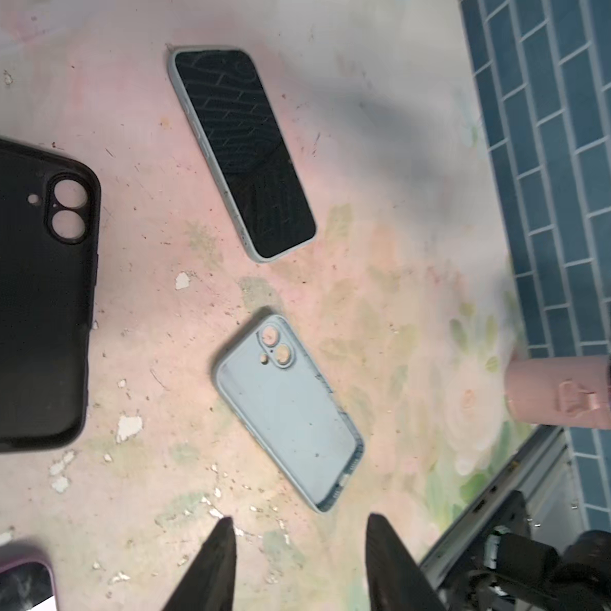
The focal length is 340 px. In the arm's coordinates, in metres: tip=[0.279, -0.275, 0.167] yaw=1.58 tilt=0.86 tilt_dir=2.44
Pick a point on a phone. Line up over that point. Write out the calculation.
Phone: pixel (211, 73)
Going straight down, the gripper lands at: (144, 453)
Gap right in the image ≈ 0.028 m
Gap up in the image ≈ 0.254 m
Image right, in the arm's axes = (cos(yaw), sin(yaw)) = (cos(1.58), sin(1.58)) = (-0.009, 1.000)
Image up, in the arm's axes = (-sin(yaw), cos(yaw)) = (-1.000, -0.009)
Move = gap right * image right + gap up * image up = 0.028 * (-0.009, 1.000) + 0.254 * (-1.000, -0.009) = (-0.254, 0.026) m
Target = tip + move = (0.279, -0.275) + (-0.254, 0.026) = (0.025, -0.249) m
Length of the move = sqrt((-0.254)^2 + 0.026^2) = 0.255 m
Already lined up (within 0.02 m)? 0.255 >= 0.02, so no
